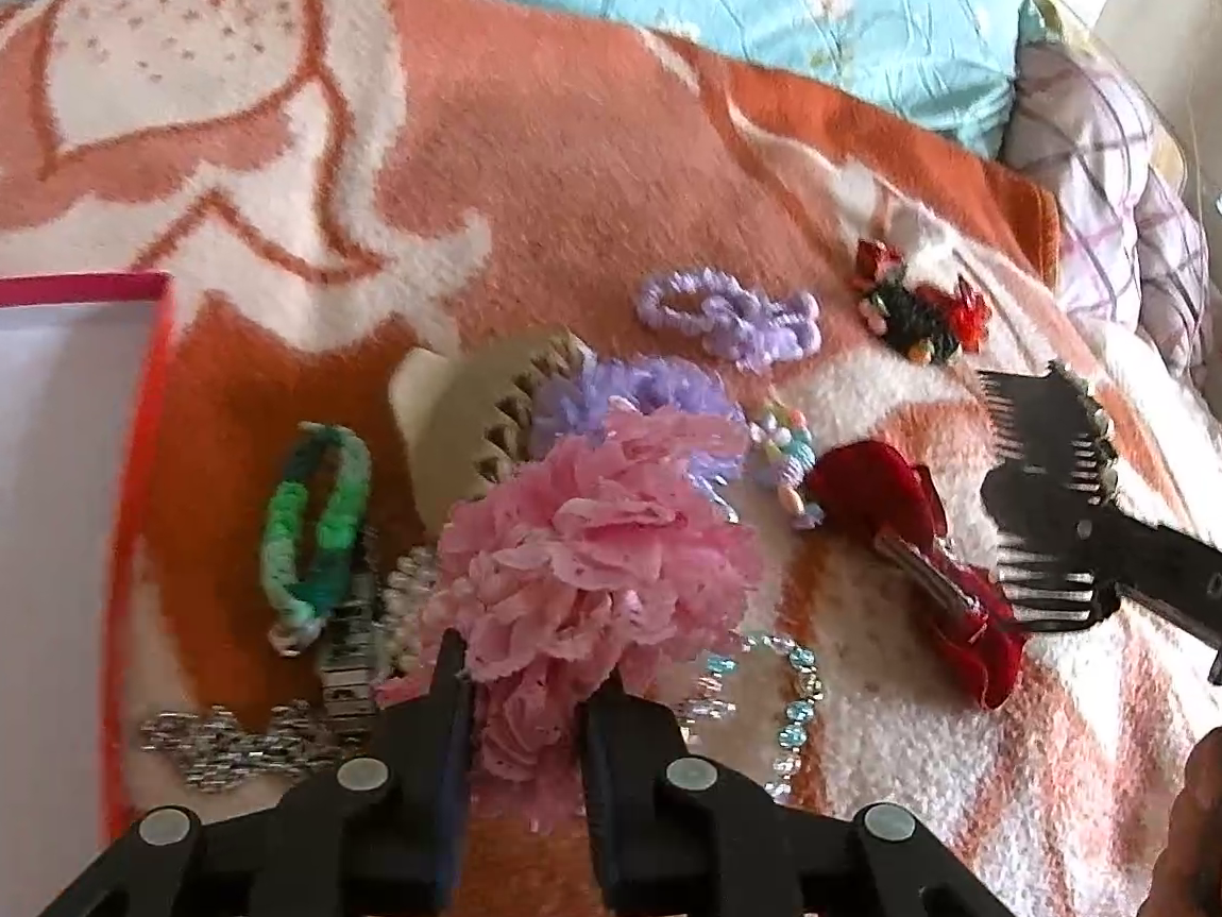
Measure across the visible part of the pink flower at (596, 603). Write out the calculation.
Real size: about 4.5 cm
Edges: (478, 501), (666, 663)
Apparent size = sqrt((666 - 478)^2 + (663 - 501)^2) = 248 px
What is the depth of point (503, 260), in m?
0.325
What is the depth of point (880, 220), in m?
0.424
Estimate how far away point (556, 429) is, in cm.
22.9
